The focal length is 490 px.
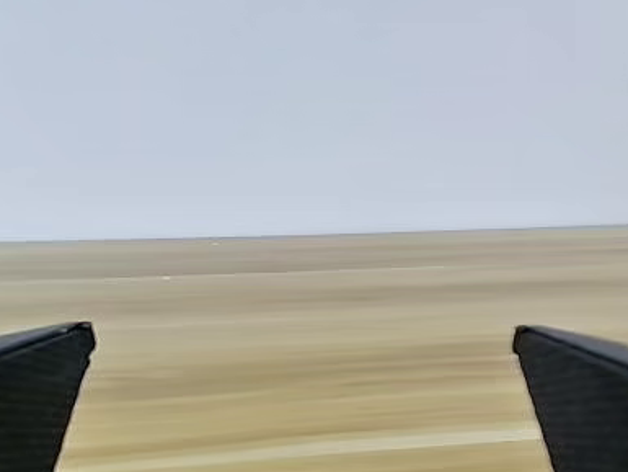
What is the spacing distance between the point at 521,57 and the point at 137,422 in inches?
19.48

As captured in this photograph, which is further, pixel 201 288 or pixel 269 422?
pixel 201 288

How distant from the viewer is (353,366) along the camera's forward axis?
0.33m

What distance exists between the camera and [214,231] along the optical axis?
0.55m

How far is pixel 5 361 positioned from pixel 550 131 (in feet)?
1.93

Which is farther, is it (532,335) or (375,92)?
(375,92)

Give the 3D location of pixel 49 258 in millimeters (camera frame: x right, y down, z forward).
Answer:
(-273, 24, 500)

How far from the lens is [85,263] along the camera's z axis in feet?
1.62

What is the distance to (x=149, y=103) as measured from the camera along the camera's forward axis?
491 millimetres

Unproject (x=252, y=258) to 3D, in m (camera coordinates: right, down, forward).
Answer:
(-0.065, 0.025, 0.514)

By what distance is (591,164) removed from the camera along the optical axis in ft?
1.90

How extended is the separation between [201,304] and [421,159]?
286 mm

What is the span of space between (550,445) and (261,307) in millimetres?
339

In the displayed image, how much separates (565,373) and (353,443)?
0.643ft

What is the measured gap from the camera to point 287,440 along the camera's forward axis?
0.26 metres

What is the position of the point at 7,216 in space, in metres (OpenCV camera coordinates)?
(-0.319, -0.020, 0.506)

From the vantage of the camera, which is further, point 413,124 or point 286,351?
point 413,124

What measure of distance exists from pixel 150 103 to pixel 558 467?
19.14 inches

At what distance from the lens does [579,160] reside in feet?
1.88

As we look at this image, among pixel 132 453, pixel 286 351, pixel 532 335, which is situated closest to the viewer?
pixel 532 335

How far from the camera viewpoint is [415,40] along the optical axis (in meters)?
0.51

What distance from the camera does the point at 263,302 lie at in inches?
16.52

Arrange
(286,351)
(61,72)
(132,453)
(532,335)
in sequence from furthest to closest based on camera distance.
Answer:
1. (61,72)
2. (286,351)
3. (132,453)
4. (532,335)
